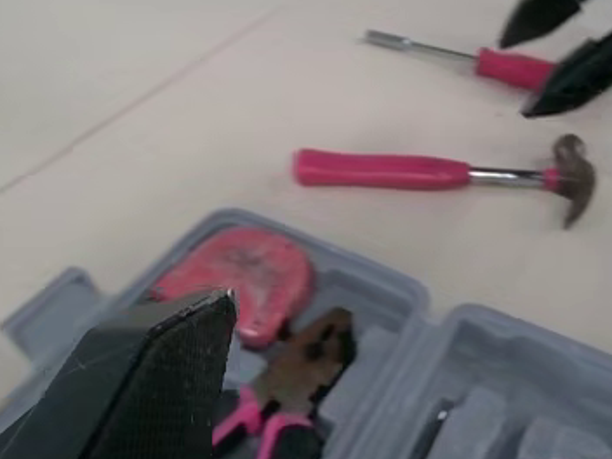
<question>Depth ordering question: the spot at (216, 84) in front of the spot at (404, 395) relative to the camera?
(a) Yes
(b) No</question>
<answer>(b)</answer>
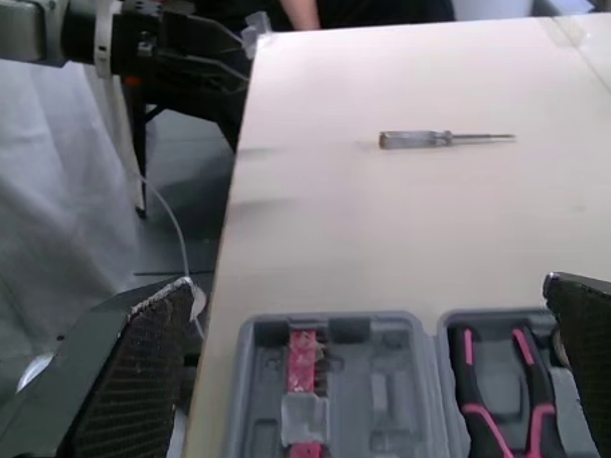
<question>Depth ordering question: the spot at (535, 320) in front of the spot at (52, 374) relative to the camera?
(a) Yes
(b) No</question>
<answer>(b)</answer>
